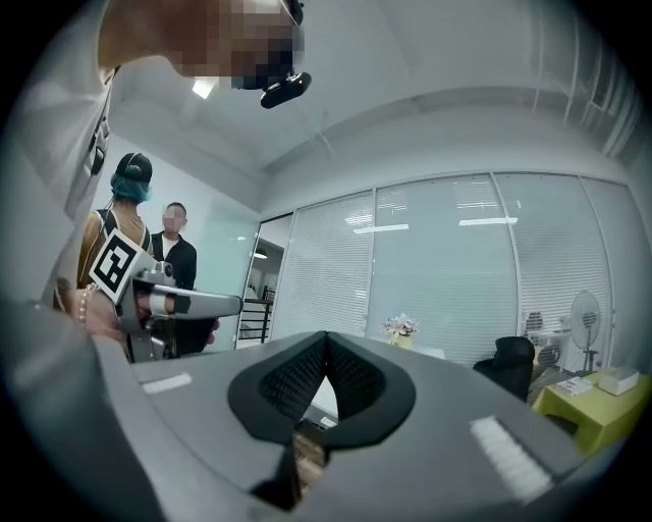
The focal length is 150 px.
Q: Give me the depth of the spot at pixel (294,206). Tell me briefly.
A: 6.7 ft, roughly.
Q: Which is further into the scene, the spot at pixel (208,205) or the spot at pixel (386,247)? Tell me briefly.
A: My answer is the spot at pixel (208,205).
Q: Depth reading at the spot at pixel (455,281)? Tell me briefly.
A: I'd say 2.8 ft.
Q: Is the spot at pixel (411,292) in front of the spot at pixel (276,215), as seen from the camera?
A: yes
